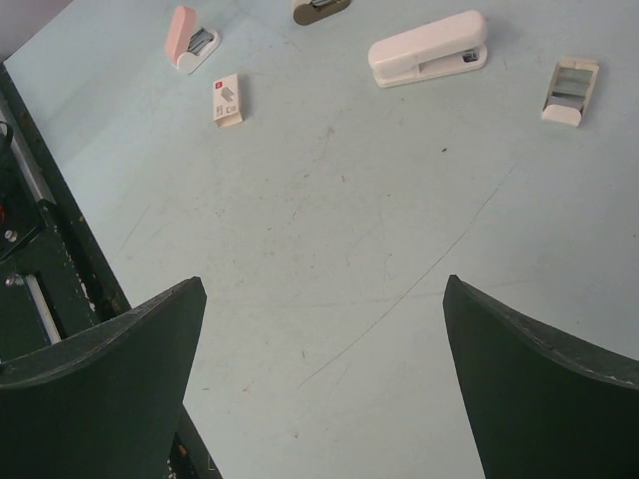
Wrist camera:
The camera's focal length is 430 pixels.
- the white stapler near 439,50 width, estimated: 4.9 cm.
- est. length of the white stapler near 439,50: 10.1 cm.
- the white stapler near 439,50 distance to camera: 38.0 cm.
